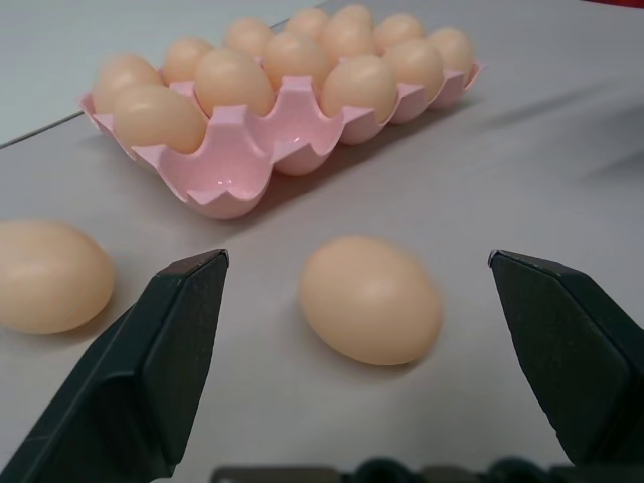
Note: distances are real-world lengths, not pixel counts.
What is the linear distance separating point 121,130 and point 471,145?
19.8 centimetres

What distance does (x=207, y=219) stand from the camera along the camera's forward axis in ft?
0.625

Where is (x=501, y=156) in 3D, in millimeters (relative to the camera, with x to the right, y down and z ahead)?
(109, -52, 236)

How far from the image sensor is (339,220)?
191 millimetres

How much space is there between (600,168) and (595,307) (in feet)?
0.664

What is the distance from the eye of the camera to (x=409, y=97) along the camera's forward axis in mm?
227

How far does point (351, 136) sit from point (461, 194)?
67mm

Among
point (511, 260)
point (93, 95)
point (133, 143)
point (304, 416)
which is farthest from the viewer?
point (93, 95)

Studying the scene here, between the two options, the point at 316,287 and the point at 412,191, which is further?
the point at 412,191

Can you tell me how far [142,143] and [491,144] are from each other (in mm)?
202

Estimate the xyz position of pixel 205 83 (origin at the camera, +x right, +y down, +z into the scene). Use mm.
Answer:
(-60, -84, 204)

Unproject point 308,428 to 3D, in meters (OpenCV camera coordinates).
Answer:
(-0.004, 0.056, 0.119)

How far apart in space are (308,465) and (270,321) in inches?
2.03

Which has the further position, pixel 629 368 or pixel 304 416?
pixel 304 416

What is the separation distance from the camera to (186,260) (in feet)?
0.298

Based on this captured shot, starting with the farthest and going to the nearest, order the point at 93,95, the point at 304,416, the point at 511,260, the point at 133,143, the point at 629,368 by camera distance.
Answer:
1. the point at 93,95
2. the point at 133,143
3. the point at 304,416
4. the point at 511,260
5. the point at 629,368

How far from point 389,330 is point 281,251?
70 mm

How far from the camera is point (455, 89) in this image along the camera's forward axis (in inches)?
10.27

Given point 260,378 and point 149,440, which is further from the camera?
point 260,378

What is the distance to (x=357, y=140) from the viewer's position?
0.224 meters

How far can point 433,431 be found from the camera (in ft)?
0.387

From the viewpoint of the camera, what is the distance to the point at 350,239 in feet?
0.441

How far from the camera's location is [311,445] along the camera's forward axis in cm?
11.5
